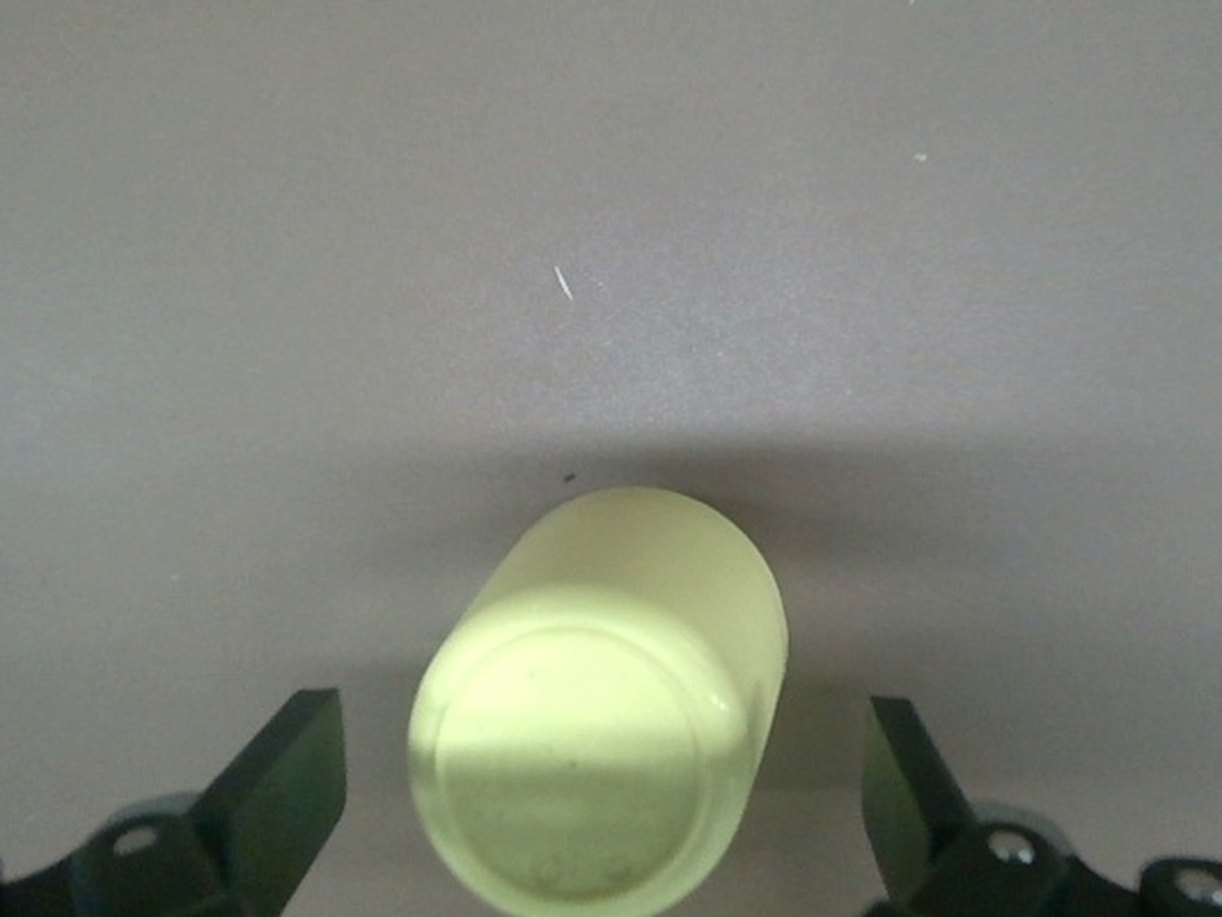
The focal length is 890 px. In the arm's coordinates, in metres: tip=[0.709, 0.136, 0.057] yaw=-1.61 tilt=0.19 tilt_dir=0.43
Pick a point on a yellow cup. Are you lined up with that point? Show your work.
Yellow cup: pixel (597, 727)
Where the gripper would land: (612, 718)
Error right in the image: about 0.002 m
Error up in the image: about 0.006 m
Image right, in the arm's axes = (cos(yaw), sin(yaw)) = (cos(-1.61), sin(-1.61)) = (-0.039, -0.999)
Image up, in the arm's axes = (-sin(yaw), cos(yaw)) = (0.999, -0.039)
Move = error right * image right + error up * image up = 0.002 * (-0.039, -0.999) + 0.006 * (0.999, -0.039) = (0.006, -0.002) m
Goal = tip + move = (0.709, 0.136) + (0.006, -0.002) = (0.715, 0.134) m
Length of the move = sqrt(0.006^2 + (-0.002)^2) = 0.006 m
Lined up (within 0.02 m)? 0.006 < 0.02, so yes
